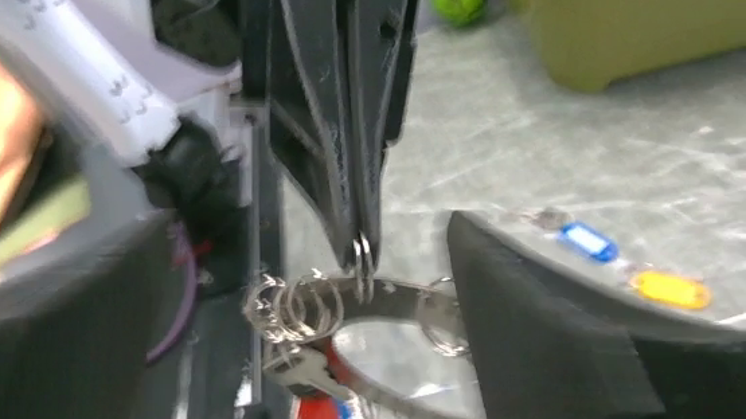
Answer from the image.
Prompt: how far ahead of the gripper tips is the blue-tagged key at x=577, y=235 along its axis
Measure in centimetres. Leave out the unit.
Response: 16.5

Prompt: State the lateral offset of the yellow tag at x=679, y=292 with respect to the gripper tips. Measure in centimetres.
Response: right: 27.9

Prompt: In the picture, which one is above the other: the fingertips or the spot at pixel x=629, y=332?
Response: the fingertips

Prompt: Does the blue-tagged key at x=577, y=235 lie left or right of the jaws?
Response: right

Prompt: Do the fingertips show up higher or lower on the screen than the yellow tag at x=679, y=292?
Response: higher

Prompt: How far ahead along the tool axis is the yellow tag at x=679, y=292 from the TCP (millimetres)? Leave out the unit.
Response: 100

